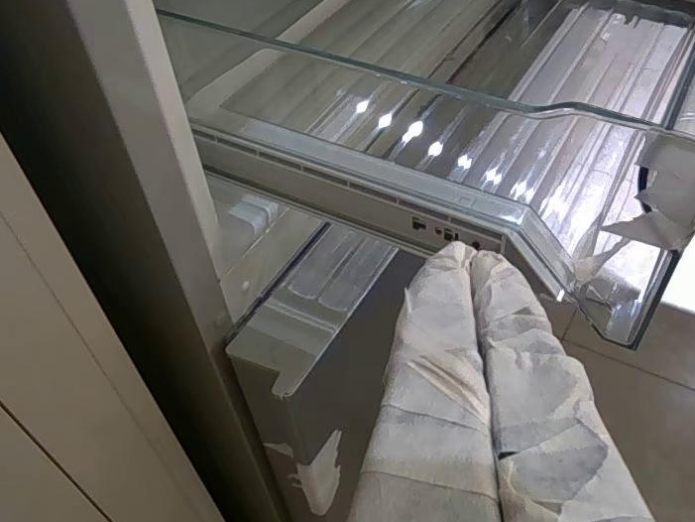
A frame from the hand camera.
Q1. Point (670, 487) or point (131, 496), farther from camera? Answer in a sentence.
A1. It would be point (670, 487).

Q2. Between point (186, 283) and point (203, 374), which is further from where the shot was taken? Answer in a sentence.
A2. Point (203, 374) is further away.

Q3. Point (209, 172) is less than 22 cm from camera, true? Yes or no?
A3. no

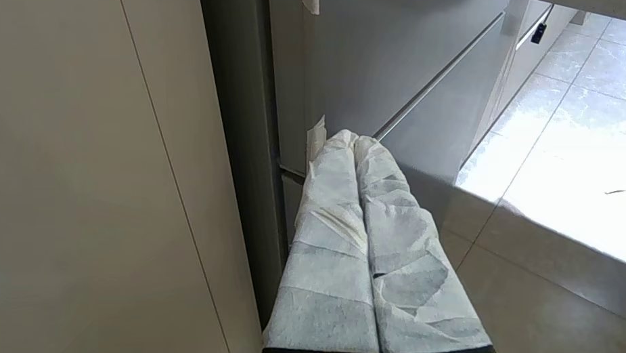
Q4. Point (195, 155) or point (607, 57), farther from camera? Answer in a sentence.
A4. It would be point (607, 57).

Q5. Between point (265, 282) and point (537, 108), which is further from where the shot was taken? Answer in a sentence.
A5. Point (537, 108) is further away.

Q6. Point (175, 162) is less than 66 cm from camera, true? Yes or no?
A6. yes

